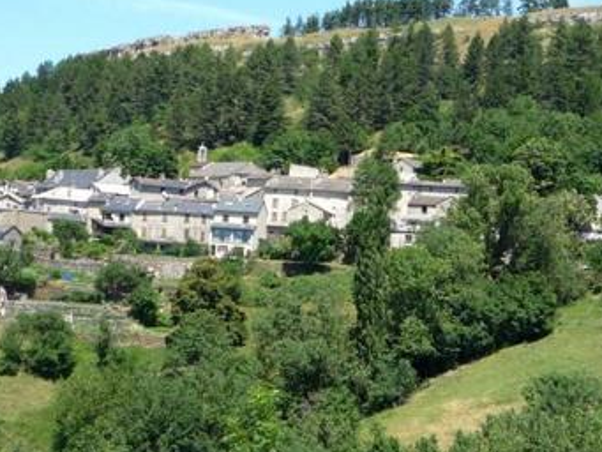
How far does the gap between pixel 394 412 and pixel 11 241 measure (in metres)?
35.0

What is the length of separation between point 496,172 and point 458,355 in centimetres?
1293

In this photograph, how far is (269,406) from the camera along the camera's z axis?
21372 mm

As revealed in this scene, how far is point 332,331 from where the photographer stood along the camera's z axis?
2274 inches

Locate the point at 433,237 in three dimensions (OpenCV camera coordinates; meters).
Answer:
(7.77, 0.68, 63.66)

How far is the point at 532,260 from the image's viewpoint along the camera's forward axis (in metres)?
64.8

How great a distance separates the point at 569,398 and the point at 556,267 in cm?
2348

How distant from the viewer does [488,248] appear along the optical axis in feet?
216

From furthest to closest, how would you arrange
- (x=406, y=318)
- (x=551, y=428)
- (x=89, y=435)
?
(x=406, y=318) → (x=89, y=435) → (x=551, y=428)

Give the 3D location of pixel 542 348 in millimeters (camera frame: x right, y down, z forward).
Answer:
(12674, 6431, 56709)

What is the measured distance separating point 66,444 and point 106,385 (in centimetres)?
347

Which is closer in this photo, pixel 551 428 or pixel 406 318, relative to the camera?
pixel 551 428

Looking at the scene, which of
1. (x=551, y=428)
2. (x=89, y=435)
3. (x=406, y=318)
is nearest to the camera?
(x=551, y=428)

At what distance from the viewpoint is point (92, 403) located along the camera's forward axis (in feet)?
168

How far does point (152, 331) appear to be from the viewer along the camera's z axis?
65.3m

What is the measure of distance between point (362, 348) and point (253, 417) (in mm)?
37167

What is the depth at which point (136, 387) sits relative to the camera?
51949mm

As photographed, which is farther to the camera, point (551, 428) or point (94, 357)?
point (94, 357)

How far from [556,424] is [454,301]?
40.5m

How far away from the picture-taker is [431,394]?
5543 cm

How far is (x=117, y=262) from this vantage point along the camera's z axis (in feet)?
240

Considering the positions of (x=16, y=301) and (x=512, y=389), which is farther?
(x=16, y=301)

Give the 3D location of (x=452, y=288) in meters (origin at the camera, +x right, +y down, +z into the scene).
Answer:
(8.49, 3.50, 60.65)
